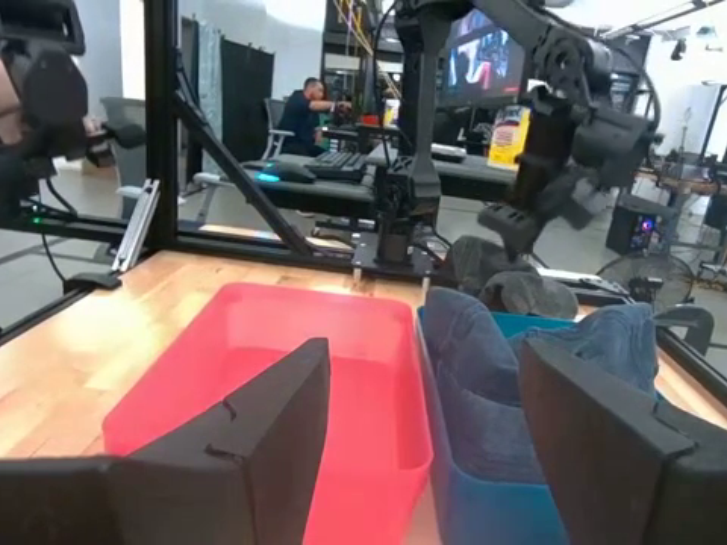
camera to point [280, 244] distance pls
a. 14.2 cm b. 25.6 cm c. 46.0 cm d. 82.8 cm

d

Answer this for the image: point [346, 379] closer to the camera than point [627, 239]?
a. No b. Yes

b

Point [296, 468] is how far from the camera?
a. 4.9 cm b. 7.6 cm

b

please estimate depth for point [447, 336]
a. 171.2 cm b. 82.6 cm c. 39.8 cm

c

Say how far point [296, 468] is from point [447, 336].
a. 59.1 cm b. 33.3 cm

b

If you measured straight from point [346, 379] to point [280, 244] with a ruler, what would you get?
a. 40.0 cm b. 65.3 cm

a

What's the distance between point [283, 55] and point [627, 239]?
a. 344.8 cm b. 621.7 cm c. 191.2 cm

a

